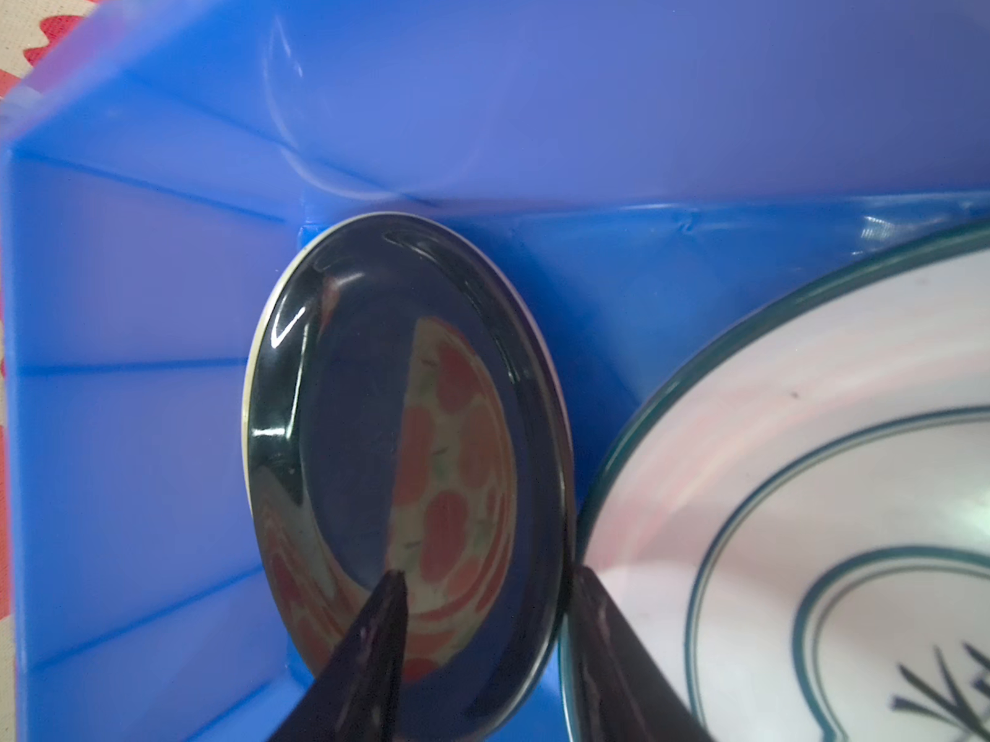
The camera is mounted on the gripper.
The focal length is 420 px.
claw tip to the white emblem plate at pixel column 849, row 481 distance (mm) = 80
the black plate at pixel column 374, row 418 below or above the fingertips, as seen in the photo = above
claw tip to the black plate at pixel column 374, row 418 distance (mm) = 68
